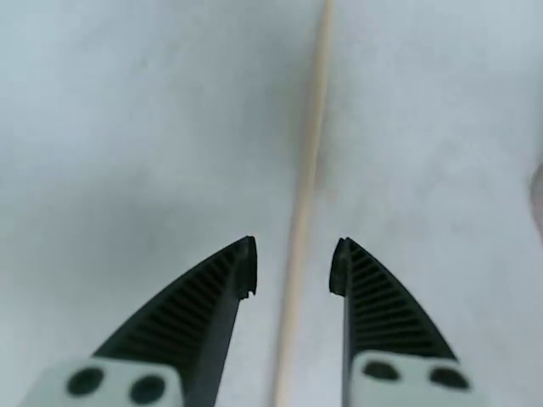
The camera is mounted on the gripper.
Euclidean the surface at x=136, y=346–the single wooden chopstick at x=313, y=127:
11.2 centimetres.
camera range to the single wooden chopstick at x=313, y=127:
16.5 centimetres.
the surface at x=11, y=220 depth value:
16.4 centimetres.
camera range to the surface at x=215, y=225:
16.7 centimetres.
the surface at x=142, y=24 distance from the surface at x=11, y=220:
10.0 centimetres.
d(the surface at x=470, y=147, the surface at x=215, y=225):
11.7 centimetres.
